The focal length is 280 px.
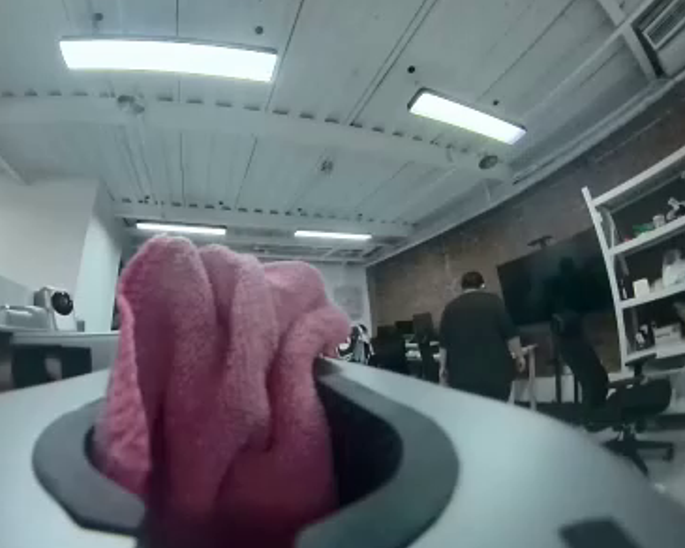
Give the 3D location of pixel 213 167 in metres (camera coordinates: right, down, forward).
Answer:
(-1.467, -1.219, 2.875)

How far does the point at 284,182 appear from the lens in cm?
346.7

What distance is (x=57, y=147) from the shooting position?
6.031ft

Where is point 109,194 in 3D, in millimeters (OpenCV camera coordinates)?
(-3205, -1036, 2965)

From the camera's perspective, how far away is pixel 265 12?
1.274 meters

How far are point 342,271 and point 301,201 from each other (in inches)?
79.62

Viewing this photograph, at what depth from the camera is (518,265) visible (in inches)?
130.47

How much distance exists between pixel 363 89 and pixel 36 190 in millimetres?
4022

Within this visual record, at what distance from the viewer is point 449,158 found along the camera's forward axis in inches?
123.15

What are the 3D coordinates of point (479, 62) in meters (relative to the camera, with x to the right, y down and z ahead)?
(1.246, -1.644, 1.964)

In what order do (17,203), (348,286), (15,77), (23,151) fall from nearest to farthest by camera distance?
(15,77) → (23,151) → (17,203) → (348,286)

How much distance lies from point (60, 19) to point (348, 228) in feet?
15.063

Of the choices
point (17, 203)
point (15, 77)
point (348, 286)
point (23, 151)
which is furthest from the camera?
point (348, 286)

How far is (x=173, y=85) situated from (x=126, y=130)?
0.851 m

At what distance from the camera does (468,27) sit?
5.321 ft

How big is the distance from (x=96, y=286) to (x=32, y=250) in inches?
39.85

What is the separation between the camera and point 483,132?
2.257 meters

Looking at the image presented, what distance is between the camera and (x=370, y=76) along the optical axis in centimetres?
198.3

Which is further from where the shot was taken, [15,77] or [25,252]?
[25,252]

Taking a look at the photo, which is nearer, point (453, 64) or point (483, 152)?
point (453, 64)

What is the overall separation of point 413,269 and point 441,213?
1.194 metres

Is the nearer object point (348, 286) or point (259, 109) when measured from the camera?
point (259, 109)

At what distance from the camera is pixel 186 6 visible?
1071 millimetres
